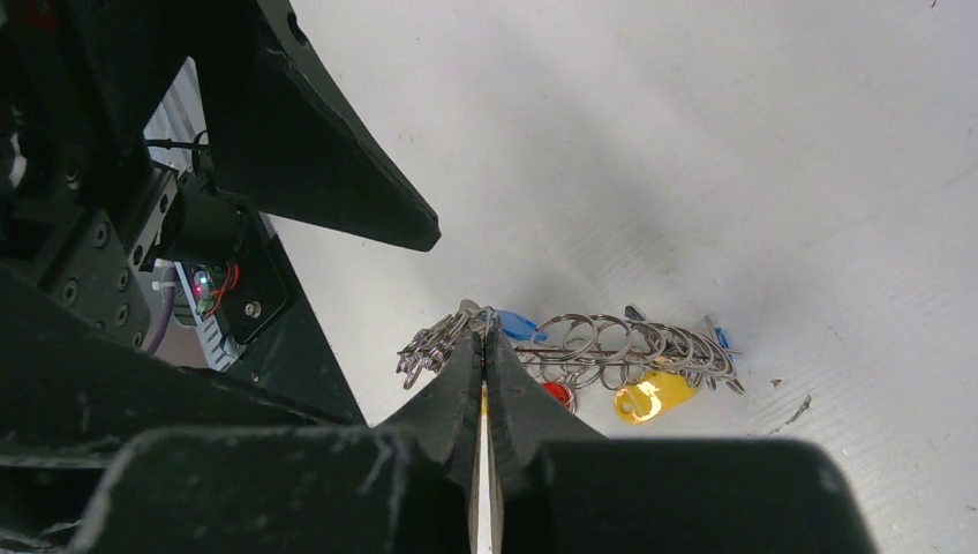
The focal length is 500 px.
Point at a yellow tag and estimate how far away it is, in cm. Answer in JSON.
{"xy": [646, 398], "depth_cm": 26.8}
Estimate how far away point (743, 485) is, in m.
0.031
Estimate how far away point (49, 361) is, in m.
0.061
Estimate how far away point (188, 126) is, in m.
0.488
